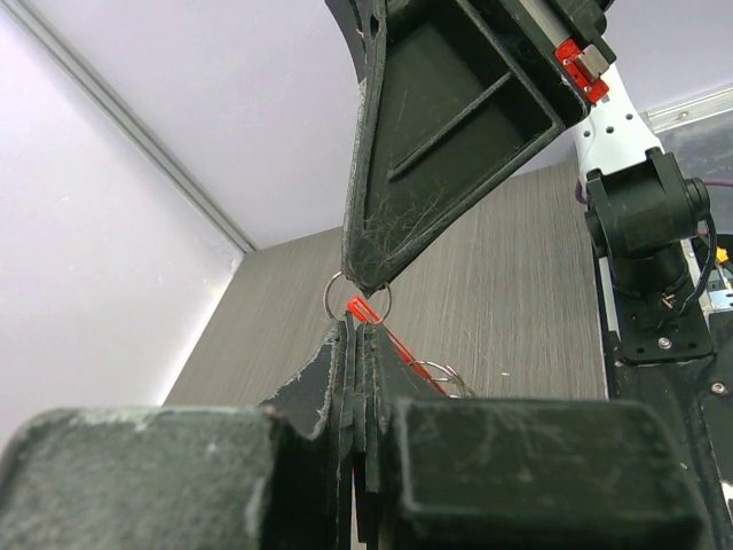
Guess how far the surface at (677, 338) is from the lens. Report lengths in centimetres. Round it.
Roughly 40 centimetres
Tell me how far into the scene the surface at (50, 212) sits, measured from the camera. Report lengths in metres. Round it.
Roughly 0.71 metres
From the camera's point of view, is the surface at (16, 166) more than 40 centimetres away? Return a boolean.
True
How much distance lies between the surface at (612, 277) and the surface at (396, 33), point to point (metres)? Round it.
Roughly 0.42 metres
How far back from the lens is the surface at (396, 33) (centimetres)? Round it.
Roughly 14 centimetres
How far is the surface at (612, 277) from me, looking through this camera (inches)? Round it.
Roughly 18 inches
